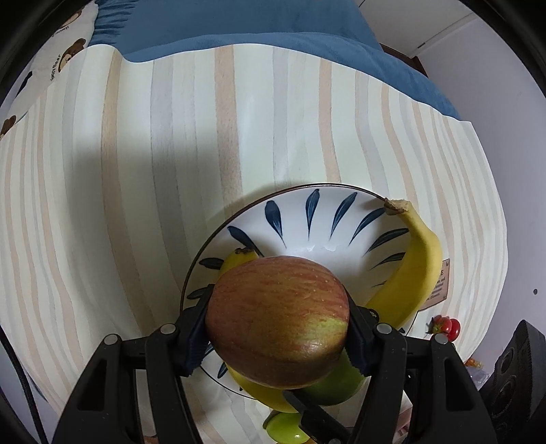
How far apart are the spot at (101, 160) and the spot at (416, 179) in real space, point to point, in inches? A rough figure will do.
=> 9 inches or so.
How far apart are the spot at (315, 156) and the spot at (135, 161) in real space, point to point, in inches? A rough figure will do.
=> 4 inches or so.
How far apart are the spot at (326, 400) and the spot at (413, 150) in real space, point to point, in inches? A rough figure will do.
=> 8 inches or so.
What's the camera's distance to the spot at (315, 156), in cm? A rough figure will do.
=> 12 centimetres from the camera.
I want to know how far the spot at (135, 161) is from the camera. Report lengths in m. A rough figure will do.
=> 0.09 metres or so.
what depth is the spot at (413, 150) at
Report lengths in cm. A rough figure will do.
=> It's 15 centimetres away.
